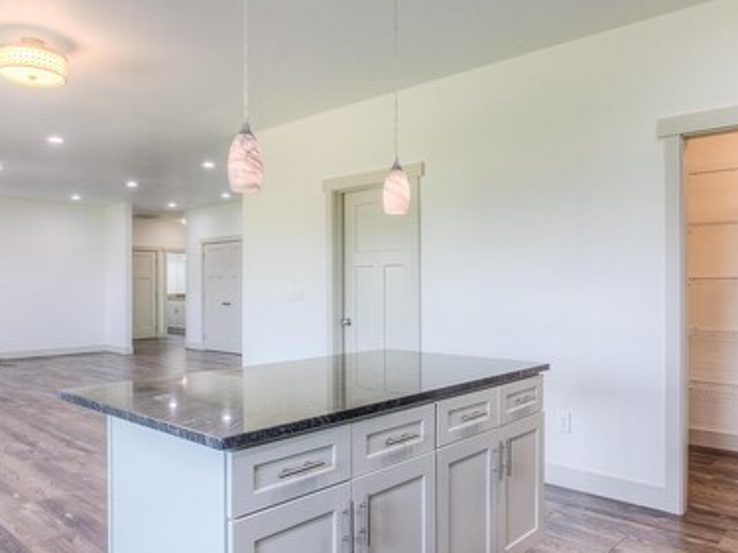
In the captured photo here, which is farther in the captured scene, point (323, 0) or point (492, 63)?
point (492, 63)

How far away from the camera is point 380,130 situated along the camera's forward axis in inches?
187

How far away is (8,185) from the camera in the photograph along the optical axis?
851 cm

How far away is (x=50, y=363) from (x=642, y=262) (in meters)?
8.83

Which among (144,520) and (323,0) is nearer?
(144,520)

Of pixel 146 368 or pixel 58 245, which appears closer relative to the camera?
pixel 146 368

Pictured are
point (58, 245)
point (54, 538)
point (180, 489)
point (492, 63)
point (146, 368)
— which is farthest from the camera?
point (58, 245)

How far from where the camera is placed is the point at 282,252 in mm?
5483

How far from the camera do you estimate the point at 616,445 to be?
3520mm

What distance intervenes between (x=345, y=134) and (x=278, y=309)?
1692mm

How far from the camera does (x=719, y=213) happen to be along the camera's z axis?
4.69 m

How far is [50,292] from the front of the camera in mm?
9887

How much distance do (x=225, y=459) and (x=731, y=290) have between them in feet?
14.6

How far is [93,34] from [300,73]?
134 cm

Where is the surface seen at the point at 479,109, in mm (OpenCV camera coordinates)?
(738, -1131, 4157)

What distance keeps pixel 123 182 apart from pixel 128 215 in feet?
6.36

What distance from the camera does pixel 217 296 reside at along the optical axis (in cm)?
1043

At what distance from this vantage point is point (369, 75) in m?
4.27

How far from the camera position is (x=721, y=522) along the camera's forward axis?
3197mm

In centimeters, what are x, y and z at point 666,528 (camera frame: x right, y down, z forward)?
(153, 131, 312)

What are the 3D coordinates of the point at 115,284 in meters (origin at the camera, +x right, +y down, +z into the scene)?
(-4.52, 0.15, 10.39)

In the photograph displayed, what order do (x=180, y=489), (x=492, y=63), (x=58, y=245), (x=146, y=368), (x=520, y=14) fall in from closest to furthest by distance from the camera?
1. (x=180, y=489)
2. (x=520, y=14)
3. (x=492, y=63)
4. (x=146, y=368)
5. (x=58, y=245)

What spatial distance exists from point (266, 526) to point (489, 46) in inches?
128
